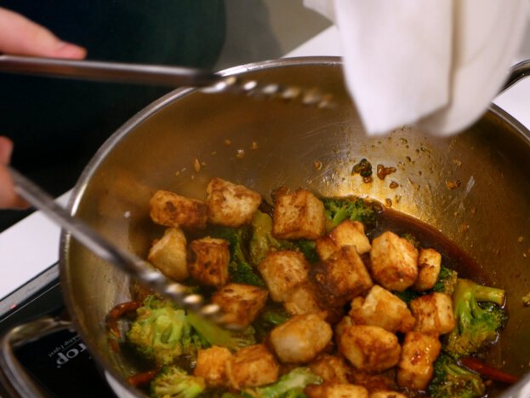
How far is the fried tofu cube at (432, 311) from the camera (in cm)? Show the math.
Edge pixels: (411, 310), (453, 310)
True size ≈ 2.3 cm
Size in pixels = 453 − 411 = 42 px
Focal length ≈ 1680 px
Distance from the camera = focal length × true size / size in pixels = 1680 × 2.3 / 42 = 92.0 cm
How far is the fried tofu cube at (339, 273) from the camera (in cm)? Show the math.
Edge pixels: (316, 295), (364, 263)
True size ≈ 3.1 cm
Size in pixels = √((364 − 316)² + (295 − 263)²) = 58 px
Distance from the camera = focal length × true size / size in pixels = 1680 × 3.1 / 58 = 89.8 cm
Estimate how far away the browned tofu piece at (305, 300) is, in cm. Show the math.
Edge pixels: (283, 305), (316, 294)
True size ≈ 1.9 cm
Size in pixels = √((316 − 283)² + (305 − 294)²) = 35 px
Distance from the camera = focal length × true size / size in pixels = 1680 × 1.9 / 35 = 91.2 cm
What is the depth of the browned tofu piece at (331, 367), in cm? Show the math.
Edge pixels: (310, 369), (348, 369)
True size ≈ 2.0 cm
Size in pixels = 348 − 310 = 38 px
Distance from the camera = focal length × true size / size in pixels = 1680 × 2.0 / 38 = 88.4 cm
